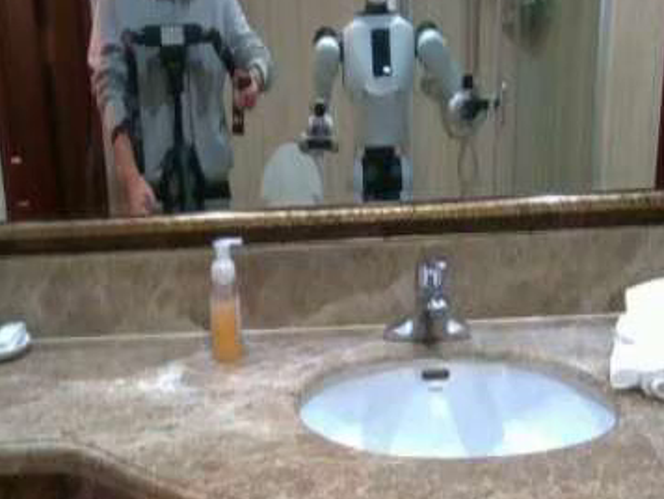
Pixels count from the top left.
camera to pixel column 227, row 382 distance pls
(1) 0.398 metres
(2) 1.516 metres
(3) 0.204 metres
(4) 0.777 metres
4
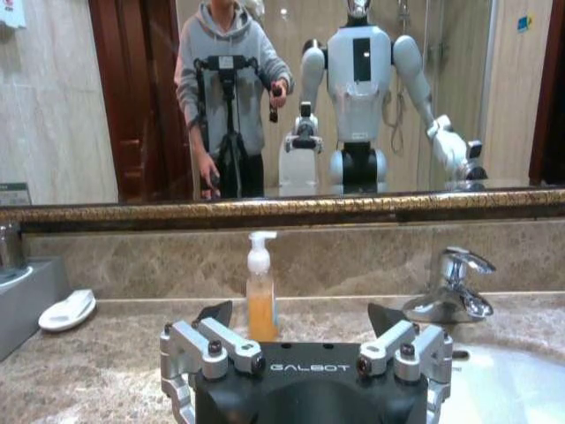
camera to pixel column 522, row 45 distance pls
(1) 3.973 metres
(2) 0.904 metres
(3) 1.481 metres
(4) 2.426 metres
3
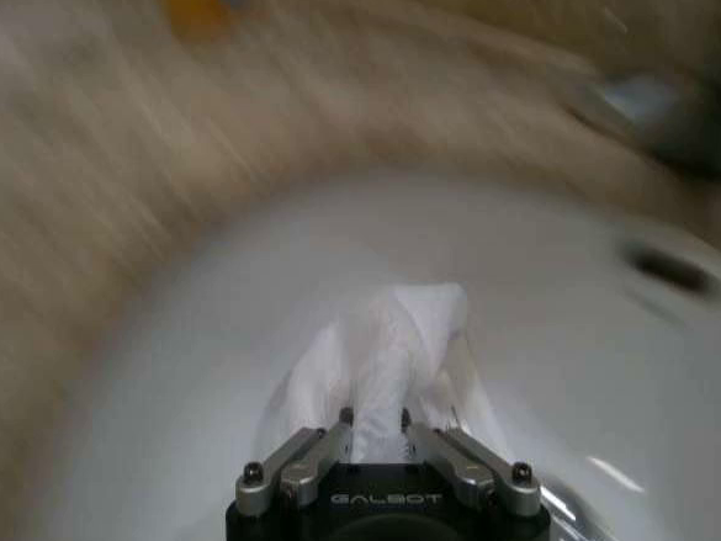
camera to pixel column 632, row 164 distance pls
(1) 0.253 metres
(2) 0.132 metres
1
